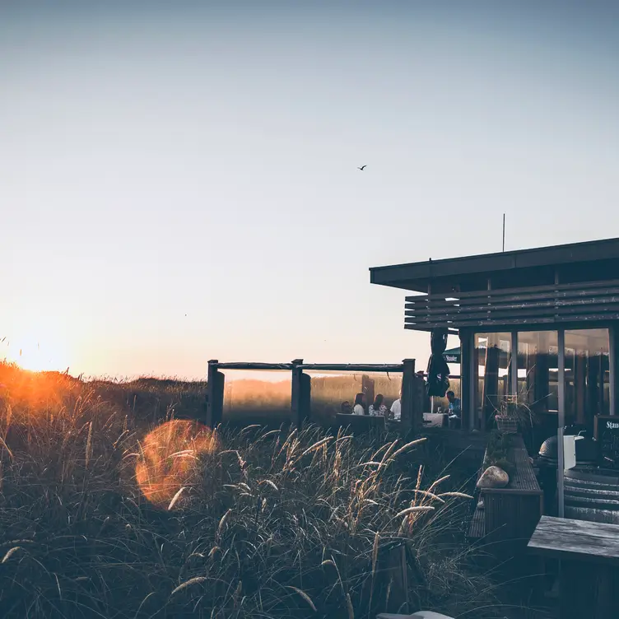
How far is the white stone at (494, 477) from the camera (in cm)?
683.6
